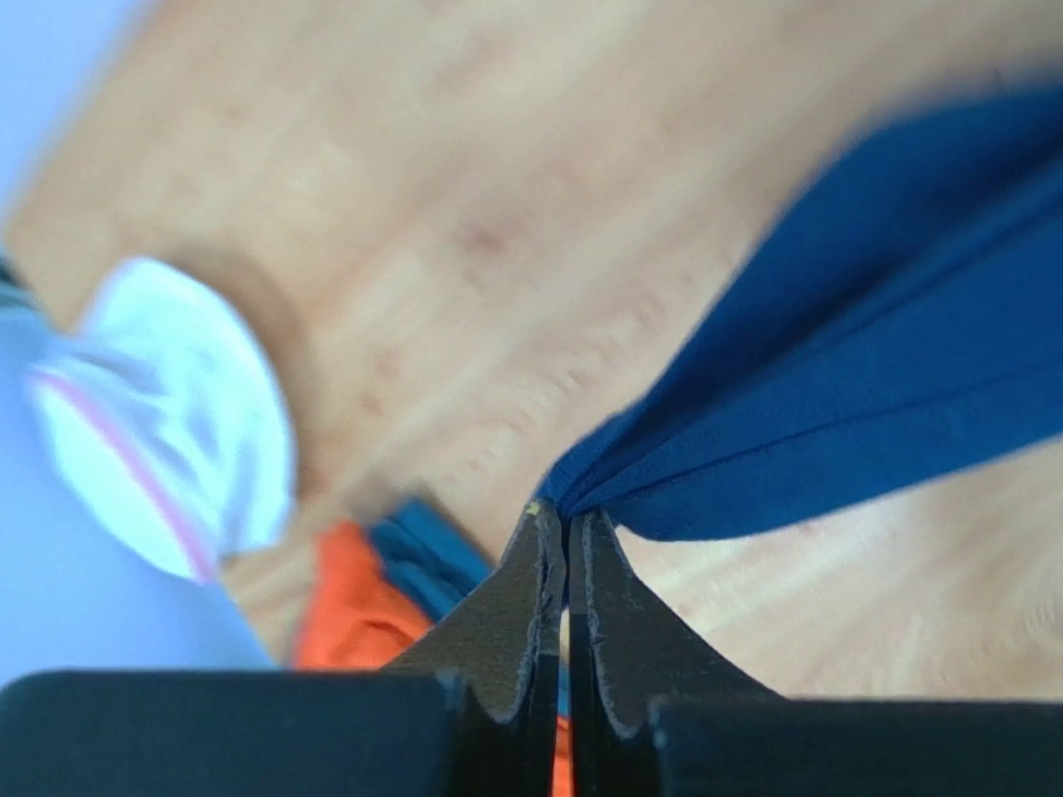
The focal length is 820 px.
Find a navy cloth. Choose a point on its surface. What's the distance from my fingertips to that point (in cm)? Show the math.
Where the fingertips would meet: at (568, 526), depth ≈ 14.9 cm
Navy cloth: at (1044, 301), depth ≈ 29.8 cm
Ahead = object depth - fingertip depth = 29.8 - 14.9 = 14.9 cm
Right of the fingertips ≈ 17.4 cm
Down from the fingertips ≈ -6.3 cm
Total distance = √(ahead² + right² + down²) = √(14.9² + 17.4² + (-6.3)²) = 23.8 cm
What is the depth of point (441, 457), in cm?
45.3
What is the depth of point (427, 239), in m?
0.430
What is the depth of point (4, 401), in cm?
55.4
